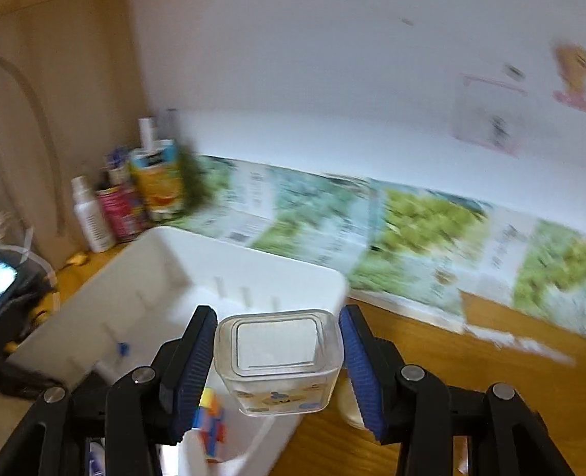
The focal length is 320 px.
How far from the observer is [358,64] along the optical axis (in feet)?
1.01

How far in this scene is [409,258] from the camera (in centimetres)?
40.6

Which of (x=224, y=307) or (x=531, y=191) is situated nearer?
(x=531, y=191)

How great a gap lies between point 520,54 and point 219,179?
1.576 ft

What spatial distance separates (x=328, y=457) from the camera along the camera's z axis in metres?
0.21

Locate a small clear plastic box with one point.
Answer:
[278, 361]

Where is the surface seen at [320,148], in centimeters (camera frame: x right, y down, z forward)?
(3.6, -11.5, 39.4)

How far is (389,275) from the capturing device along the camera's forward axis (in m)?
0.39

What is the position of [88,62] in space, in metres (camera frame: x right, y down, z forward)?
(-0.336, -0.291, 0.385)

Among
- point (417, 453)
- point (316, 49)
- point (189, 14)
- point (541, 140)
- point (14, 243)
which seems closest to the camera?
point (417, 453)

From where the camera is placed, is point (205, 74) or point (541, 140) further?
point (205, 74)

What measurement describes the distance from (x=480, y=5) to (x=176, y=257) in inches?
17.50

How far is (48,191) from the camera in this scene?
397 millimetres

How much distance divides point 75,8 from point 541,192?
703 mm

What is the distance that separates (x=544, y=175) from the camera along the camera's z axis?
0.834 ft

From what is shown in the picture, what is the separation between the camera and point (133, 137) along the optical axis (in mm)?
516

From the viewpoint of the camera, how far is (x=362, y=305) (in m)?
0.35

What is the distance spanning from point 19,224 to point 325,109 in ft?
1.79
